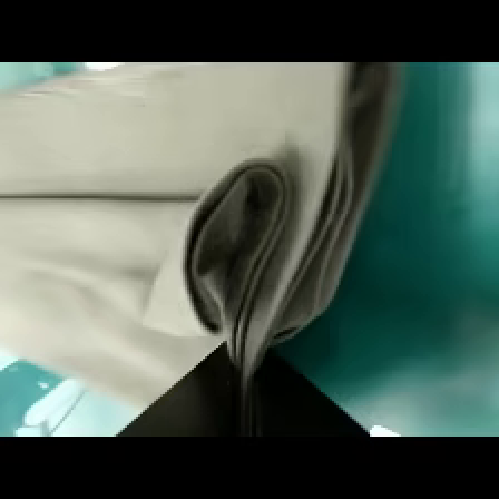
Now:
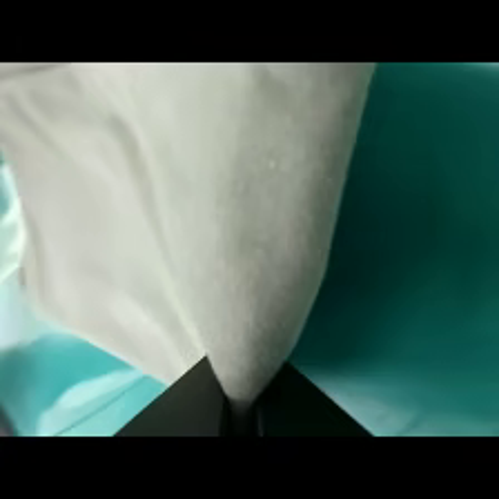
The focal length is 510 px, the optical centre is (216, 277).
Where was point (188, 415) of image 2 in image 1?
on the gripper
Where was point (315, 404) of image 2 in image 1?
on the gripper
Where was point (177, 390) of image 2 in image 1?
on the gripper
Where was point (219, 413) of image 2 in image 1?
on the gripper
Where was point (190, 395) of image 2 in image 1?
on the gripper
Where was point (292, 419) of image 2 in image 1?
on the gripper
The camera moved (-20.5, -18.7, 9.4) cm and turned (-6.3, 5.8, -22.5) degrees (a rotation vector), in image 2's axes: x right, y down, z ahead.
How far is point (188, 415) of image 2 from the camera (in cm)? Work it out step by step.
In image 1: it moves with the camera, so can't triangulate
Depth ≈ 11.3 cm
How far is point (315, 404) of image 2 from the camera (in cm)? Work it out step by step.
In image 1: it moves with the camera, so can't triangulate
Depth ≈ 12.0 cm
